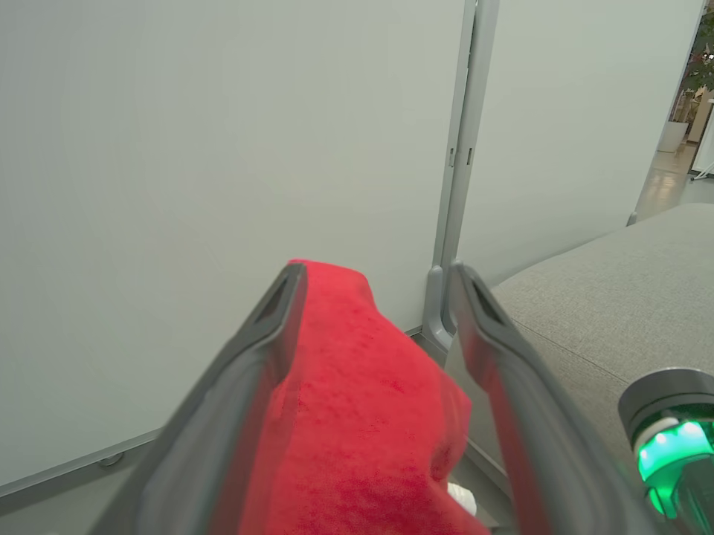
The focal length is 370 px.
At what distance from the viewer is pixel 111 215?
0.437 m

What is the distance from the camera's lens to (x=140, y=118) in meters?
0.410

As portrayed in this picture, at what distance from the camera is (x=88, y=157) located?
40.0cm

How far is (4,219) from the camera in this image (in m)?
0.383

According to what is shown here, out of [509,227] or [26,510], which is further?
[509,227]

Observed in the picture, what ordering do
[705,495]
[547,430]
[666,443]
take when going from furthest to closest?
[666,443], [705,495], [547,430]

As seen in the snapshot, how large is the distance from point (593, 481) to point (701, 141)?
450.4 centimetres

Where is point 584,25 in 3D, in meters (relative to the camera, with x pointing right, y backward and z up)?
(0.494, -0.735, 0.527)

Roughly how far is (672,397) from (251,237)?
1.665 feet

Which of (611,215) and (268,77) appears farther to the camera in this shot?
(611,215)

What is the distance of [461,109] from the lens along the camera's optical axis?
2.204ft

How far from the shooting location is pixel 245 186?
1.671 ft

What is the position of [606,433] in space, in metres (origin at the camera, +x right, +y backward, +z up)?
(0.267, -0.375, -0.178)

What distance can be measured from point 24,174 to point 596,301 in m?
0.694

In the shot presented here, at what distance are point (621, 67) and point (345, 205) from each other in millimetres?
848

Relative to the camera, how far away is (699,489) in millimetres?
110

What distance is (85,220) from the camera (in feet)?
1.393

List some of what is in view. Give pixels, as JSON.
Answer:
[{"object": "raised red fabric", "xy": [353, 415]}]
